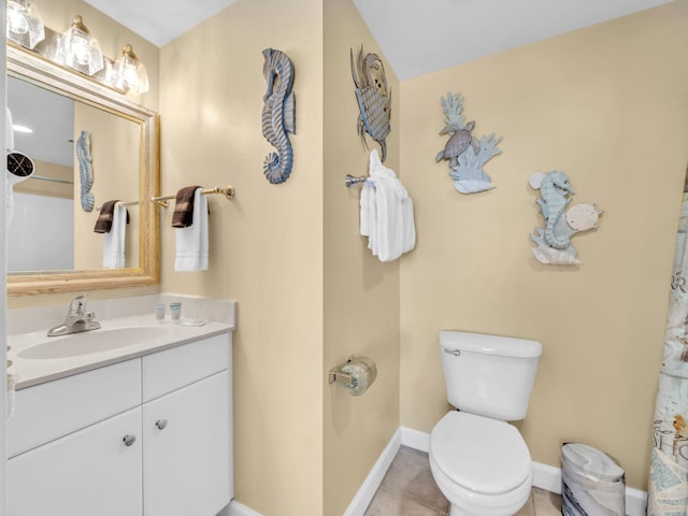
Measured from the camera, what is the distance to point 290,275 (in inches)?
45.7

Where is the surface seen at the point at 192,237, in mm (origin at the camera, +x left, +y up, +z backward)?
(676, 94, -1305)

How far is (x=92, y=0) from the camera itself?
1.32 meters

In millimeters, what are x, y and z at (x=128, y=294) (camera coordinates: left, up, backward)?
(1100, -184, -1488)

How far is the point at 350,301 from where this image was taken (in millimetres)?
1285

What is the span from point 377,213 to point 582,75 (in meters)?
1.25

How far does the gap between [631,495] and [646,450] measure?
0.22m

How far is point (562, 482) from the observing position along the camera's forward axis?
1.42 m

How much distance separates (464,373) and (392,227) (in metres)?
0.85

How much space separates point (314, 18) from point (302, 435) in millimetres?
1605

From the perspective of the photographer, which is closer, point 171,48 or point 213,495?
point 213,495

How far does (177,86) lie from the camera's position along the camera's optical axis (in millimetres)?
1547

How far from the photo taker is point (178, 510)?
1.09 meters

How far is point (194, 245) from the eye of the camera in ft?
4.26

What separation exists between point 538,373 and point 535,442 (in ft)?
1.22

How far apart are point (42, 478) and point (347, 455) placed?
39.3 inches

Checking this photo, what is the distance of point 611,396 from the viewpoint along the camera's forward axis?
1.41 metres

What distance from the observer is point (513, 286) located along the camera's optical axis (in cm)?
159

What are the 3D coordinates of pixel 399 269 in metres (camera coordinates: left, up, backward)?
(-0.36, -0.07, -1.88)

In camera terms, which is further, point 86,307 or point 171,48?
point 171,48
